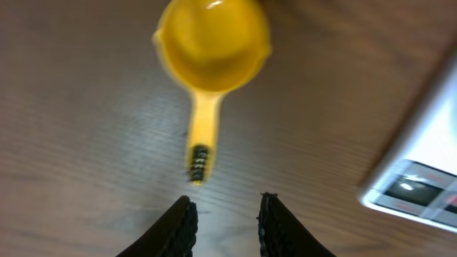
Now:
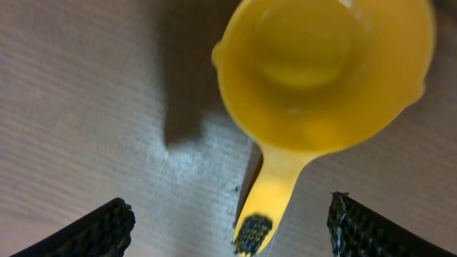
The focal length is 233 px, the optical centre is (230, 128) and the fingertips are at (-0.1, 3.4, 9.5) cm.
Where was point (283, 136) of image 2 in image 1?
[204, 85]
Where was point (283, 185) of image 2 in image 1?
[212, 120]
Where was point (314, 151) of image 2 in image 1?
[224, 90]
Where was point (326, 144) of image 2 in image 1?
[228, 86]
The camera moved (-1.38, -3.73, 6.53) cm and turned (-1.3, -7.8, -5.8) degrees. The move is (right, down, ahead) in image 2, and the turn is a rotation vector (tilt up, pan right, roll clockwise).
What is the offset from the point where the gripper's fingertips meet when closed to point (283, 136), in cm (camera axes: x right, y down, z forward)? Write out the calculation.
In image 1: (204, 85)
Lens distortion: small
Corrected for the turn = (204, 85) rotated by (1.3, 7.8, 5.8) degrees = (240, 79)
Disparity in y = 79 − 136 = -57 px
Pixels from centre = 79 − 128 = -49 px
Depth = (focal length × move down − pixels from centre × move ahead) / disparity = (233 × (-3.73) − (-49) × 6.53) / (-57) = (-869.09 − (-319.97)) / (-57) = -549.12 / (-57) = 9.6 cm
Right of the camera = (x − centre x) × depth / focal length = (283 − 230) × 9.6 / 233 = 2.2 cm
Down from the camera = (y − centre y) × depth / focal length = (136 − 128) × 9.6 / 233 = 0.3 cm
Offset = (right, down, depth) − fingertips = (2.2, 0.3, 9.6) − (-0.1, 3.4, 9.5) = (2.3, -3.1, 0.1) cm
Would the fingertips close on that exact spot? no
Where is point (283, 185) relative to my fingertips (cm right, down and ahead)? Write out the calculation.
In image 1: (212, 120)
Lens distortion: small
Corrected for the turn = (212, 120) rotated by (1.3, 7.8, 5.8) degrees = (245, 115)
Disparity in y = 115 − 185 = -70 px
Pixels from centre = 115 − 128 = -13 px
Depth = (focal length × move down − pixels from centre × move ahead) / disparity = (233 × (-3.73) − (-13) × 6.53) / (-70) = (-869.09 − (-84.89)) / (-70) = -784.2 / (-70) = 11.2 cm
Right of the camera = (x − centre x) × depth / focal length = (283 − 230) × 11.2 / 233 = 2.5 cm
Down from the camera = (y − centre y) × depth / focal length = (185 − 128) × 11.2 / 233 = 2.7 cm
Offset = (right, down, depth) − fingertips = (2.5, 2.7, 11.2) − (-0.1, 3.4, 9.5) = (2.6, -0.7, 1.7) cm
Would the fingertips close on that exact spot? no
